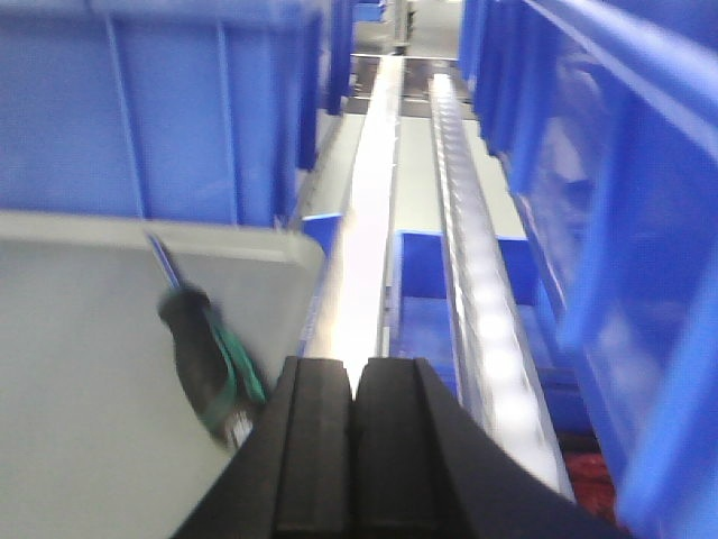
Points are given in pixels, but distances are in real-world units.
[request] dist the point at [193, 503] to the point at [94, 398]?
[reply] 7.4 cm
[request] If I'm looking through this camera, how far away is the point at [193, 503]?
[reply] 21.2 cm
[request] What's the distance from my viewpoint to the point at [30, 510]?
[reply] 20.8 cm
